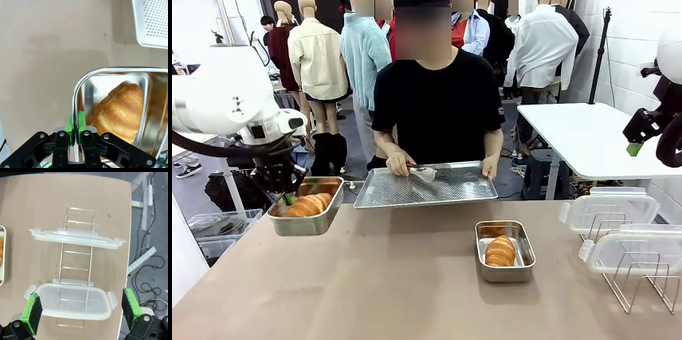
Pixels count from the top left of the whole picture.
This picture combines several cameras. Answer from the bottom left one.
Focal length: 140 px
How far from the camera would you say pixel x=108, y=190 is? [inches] roughly 18.0 inches
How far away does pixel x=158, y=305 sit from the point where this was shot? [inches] roughly 58.0 inches
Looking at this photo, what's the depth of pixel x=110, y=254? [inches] roughly 17.5 inches
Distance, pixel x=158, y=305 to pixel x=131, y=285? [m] roughly 0.440 meters
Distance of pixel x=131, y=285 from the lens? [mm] roughly 1526 millimeters
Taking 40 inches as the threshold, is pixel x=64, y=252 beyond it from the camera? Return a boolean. false
